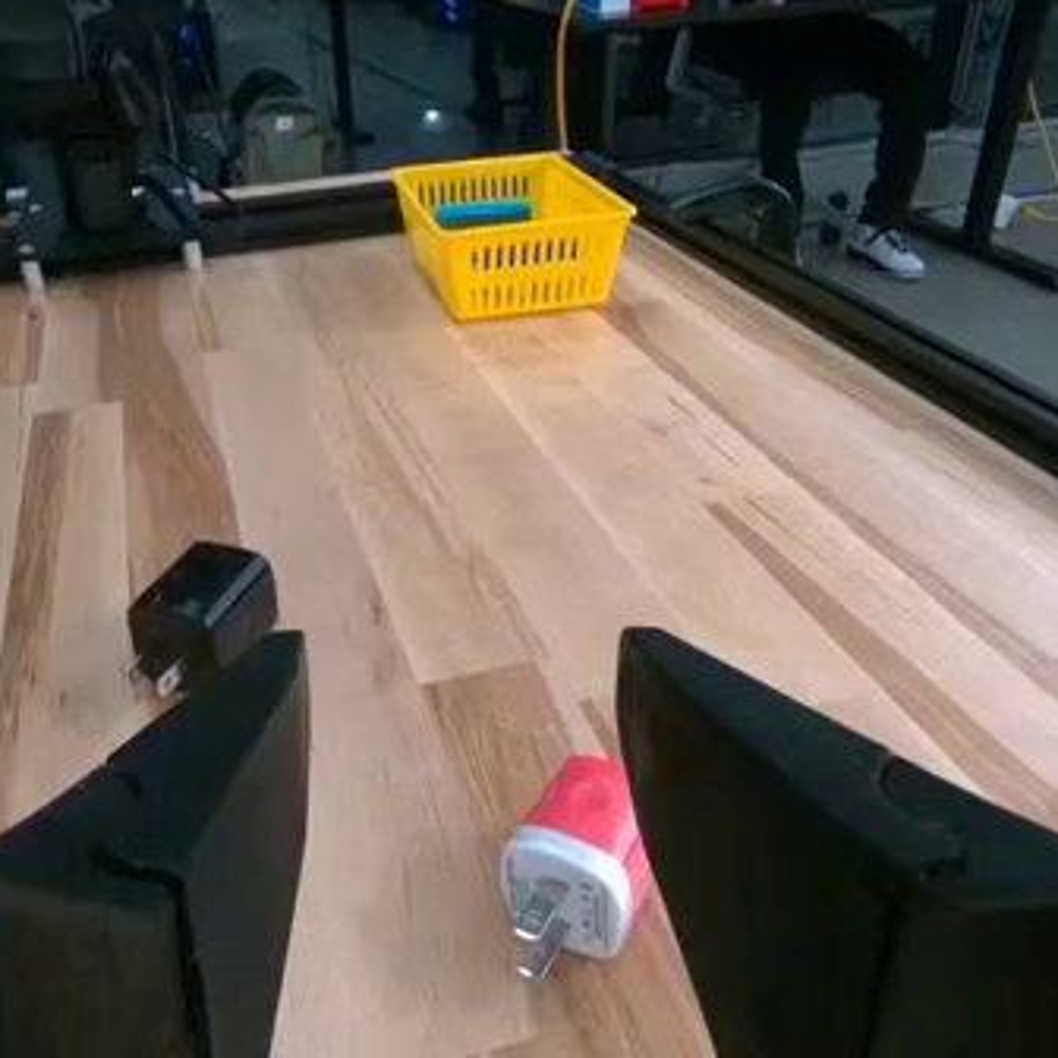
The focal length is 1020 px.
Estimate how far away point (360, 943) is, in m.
0.244
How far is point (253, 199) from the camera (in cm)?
79.8
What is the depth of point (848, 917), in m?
0.064
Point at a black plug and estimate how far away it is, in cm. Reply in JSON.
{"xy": [209, 606], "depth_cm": 31.3}
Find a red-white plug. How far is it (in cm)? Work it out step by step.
Position in the image: (571, 867)
Endpoints: (556, 779), (590, 955)
Apparent span = sqrt((590 - 556)^2 + (955 - 779)^2) = 179 px
Actual span ≈ 3.9 cm
Depth = focal length * actual span / apparent span = 1020 * 3.9 / 179 = 22.2 cm
